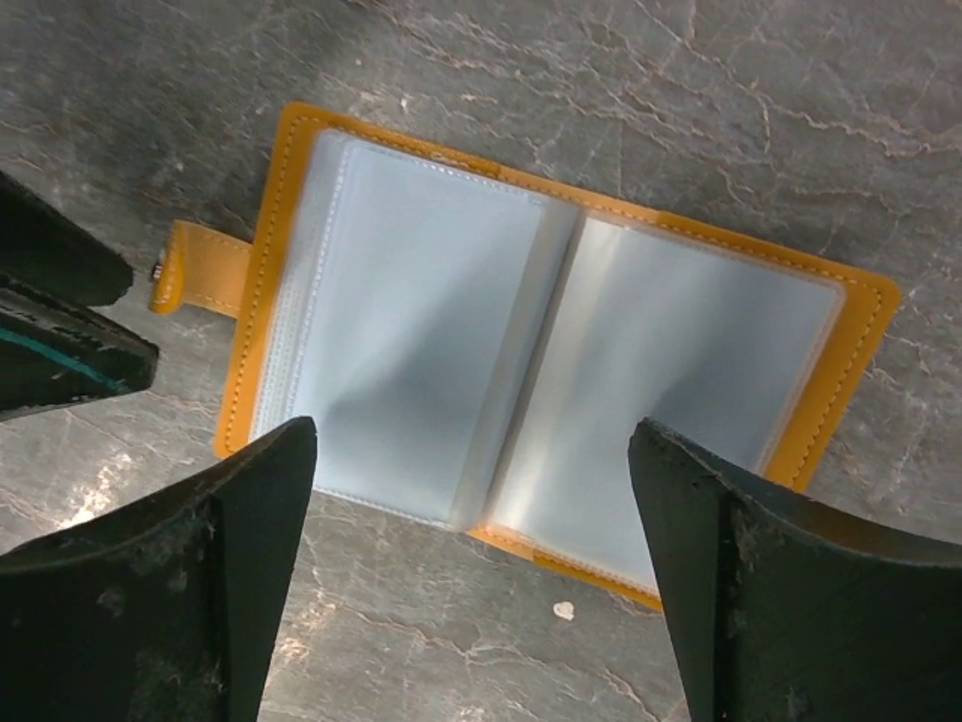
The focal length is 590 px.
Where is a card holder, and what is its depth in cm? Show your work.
Position in the image: (475, 322)
Edge pixels: (173, 236), (817, 458)
Size in the image = sqrt((817 - 173)^2 + (458 - 236)^2) = 681 px
Actual size: about 18.6 cm
Distance = focal length * actual size / size in the image = 590 * 18.6 / 681 = 16.1 cm
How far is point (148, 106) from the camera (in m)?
0.156
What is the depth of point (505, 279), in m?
0.147
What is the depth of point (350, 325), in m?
0.153
